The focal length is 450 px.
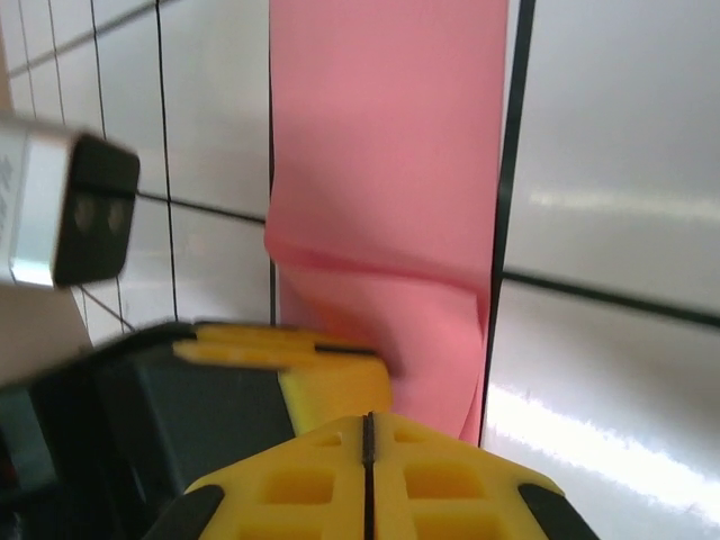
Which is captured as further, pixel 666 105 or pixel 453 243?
pixel 453 243

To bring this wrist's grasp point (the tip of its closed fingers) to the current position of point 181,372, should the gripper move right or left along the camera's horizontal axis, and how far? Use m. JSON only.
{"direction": "left", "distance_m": 0.045}

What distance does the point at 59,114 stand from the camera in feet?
1.238

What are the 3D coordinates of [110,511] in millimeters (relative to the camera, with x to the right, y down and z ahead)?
(-63, 60, 111)

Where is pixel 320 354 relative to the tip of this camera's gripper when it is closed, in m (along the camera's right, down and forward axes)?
(-0.014, -0.010, 0.041)

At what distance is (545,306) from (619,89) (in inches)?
1.97

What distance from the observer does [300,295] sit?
0.579 ft

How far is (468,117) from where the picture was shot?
0.115m

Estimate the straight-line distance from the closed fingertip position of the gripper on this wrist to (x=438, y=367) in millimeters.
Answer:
47

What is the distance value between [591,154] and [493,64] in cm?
3.3

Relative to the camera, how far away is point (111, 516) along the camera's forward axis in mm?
111

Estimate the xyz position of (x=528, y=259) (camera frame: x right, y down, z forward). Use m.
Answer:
(0.042, -0.004, 0.110)

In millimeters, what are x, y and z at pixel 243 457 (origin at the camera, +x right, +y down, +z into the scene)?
(-29, 46, 110)

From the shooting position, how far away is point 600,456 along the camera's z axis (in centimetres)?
10.5

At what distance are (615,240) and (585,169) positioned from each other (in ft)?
0.055

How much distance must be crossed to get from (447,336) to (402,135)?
61 millimetres

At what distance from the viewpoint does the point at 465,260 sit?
122mm

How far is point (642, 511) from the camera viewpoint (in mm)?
100

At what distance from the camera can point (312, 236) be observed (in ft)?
0.546

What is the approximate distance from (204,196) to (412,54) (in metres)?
0.134

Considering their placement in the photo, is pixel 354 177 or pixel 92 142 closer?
pixel 92 142

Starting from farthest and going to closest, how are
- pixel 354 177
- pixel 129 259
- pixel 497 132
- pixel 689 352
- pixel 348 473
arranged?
pixel 129 259 → pixel 354 177 → pixel 497 132 → pixel 689 352 → pixel 348 473

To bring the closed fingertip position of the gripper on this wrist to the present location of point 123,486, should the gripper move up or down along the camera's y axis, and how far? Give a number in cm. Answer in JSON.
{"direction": "down", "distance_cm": 2.0}

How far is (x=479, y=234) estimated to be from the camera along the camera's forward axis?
118 mm

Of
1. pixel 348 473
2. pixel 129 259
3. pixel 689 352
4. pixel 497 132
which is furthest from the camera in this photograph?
pixel 129 259

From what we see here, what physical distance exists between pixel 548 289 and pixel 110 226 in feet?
0.423

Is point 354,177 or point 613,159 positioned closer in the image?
point 613,159
